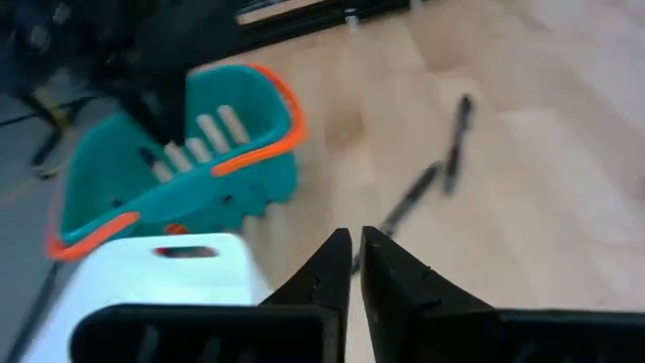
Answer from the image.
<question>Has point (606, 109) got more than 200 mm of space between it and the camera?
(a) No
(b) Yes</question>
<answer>b</answer>
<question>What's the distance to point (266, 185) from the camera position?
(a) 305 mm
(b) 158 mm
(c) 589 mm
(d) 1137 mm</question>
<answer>a</answer>
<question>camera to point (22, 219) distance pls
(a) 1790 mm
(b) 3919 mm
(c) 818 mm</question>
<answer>a</answer>
